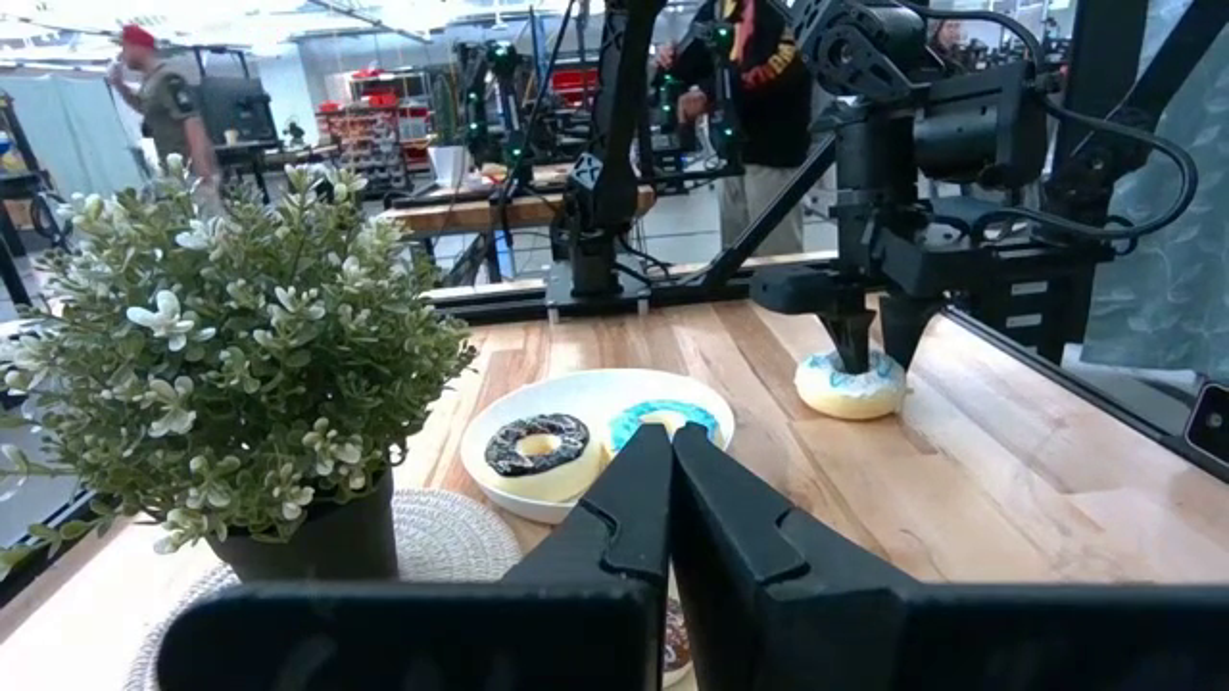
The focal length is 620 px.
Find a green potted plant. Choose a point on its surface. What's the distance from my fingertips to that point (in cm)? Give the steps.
Where the fingertips would meet: at (677, 459), depth ≈ 11.0 cm
Green potted plant: at (237, 365), depth ≈ 21.4 cm
Ahead = object depth - fingertip depth = 21.4 - 11.0 = 10.4 cm
Right of the fingertips ≈ -14.3 cm
Down from the fingertips ≈ -1.4 cm
Distance = √(ahead² + right² + down²) = √(10.4² + (-14.3)² + (-1.4)²) = 17.7 cm
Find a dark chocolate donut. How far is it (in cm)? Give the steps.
Pixel: (561, 425)
Edges: (486, 458), (587, 430)
Size in the image = √((587 - 486)² + (458 - 430)²) = 105 px
True size ≈ 6.9 cm
Depth = focal length · true size / size in the image = 620 · 6.9 / 105 = 40.7 cm
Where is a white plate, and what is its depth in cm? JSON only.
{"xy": [590, 394], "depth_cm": 53.1}
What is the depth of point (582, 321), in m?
0.745
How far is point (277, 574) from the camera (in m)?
0.272
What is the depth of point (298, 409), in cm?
23.2
